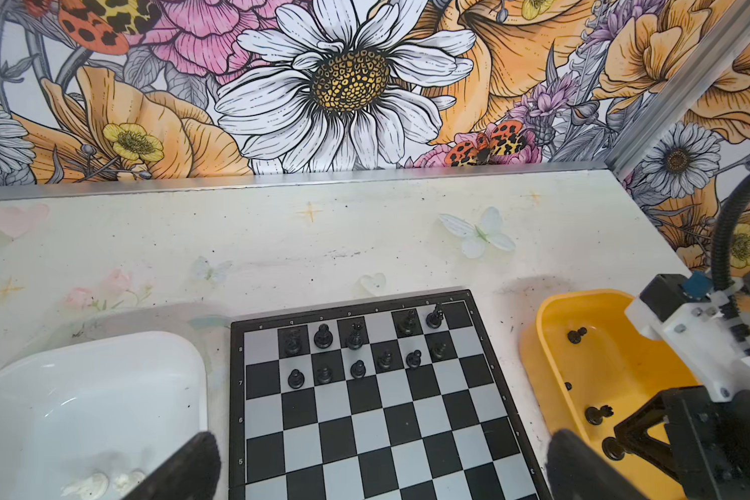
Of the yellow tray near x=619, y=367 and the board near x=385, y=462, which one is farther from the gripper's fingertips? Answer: yellow tray
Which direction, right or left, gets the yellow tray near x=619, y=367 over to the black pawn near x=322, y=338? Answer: left
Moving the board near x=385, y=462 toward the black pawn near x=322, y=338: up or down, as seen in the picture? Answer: up
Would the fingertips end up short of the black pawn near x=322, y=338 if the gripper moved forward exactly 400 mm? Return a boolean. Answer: false
